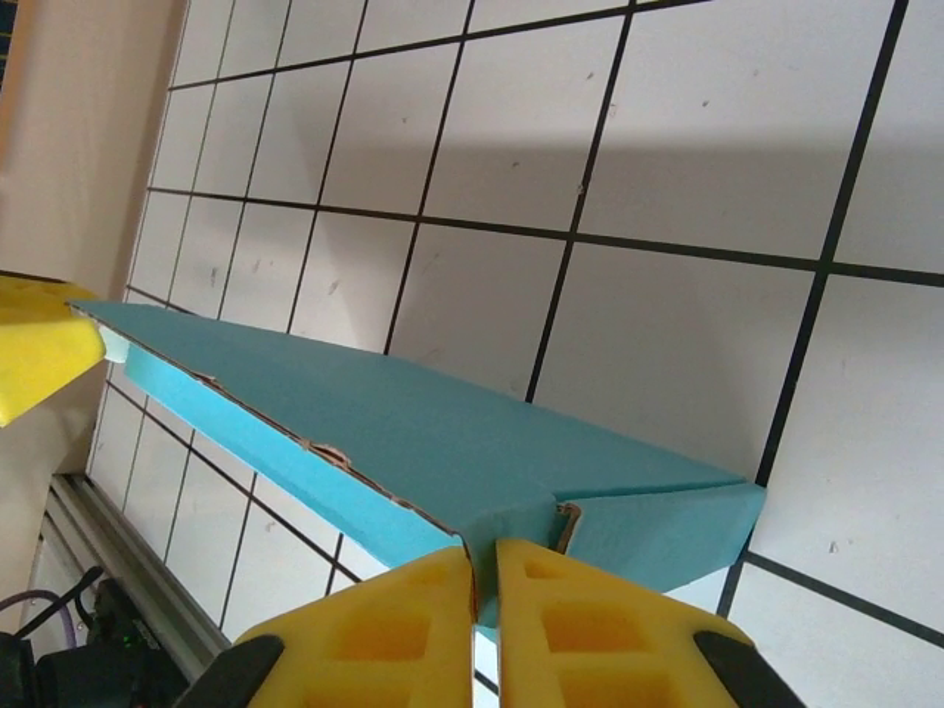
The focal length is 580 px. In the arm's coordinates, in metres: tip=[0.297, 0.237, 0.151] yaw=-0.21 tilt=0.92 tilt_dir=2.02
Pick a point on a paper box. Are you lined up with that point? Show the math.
Paper box: at (421, 460)
Where the gripper would land, going straight down: (636, 546)
Gap right in the image ≈ -0.022 m
Gap up in the image ≈ 0.020 m
Image right, in the arm's axes = (cos(yaw), sin(yaw)) = (cos(-0.21), sin(-0.21)) = (0.978, -0.208)
Image up, in the arm's axes = (-sin(yaw), cos(yaw)) = (0.208, 0.978)
Move = gap right * image right + gap up * image up = -0.022 * (0.978, -0.208) + 0.020 * (0.208, 0.978) = (-0.017, 0.024) m
New position = tip + move = (0.297, 0.237) + (-0.017, 0.024) = (0.280, 0.261) m
Length of the move = sqrt((-0.017)^2 + 0.024^2) = 0.029 m
Lined up (within 0.02 m)? 0.029 >= 0.02, so no
